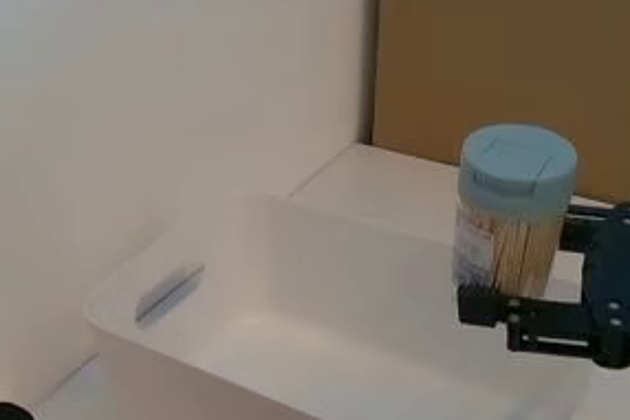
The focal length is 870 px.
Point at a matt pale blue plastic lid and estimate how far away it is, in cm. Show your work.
Pixel: (516, 168)
Opposite edges: (462, 165), (573, 177)
Span in the image = √((573 - 462)² + (177 - 165)²) = 112 px
Physical span ≈ 4.8 cm
Depth = focal length · physical span / span in the image = 870 · 4.8 / 112 = 37.3 cm
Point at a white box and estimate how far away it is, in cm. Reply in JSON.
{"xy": [285, 348], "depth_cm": 68.5}
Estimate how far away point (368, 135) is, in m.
1.017
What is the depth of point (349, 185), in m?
0.917
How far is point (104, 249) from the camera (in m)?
0.665
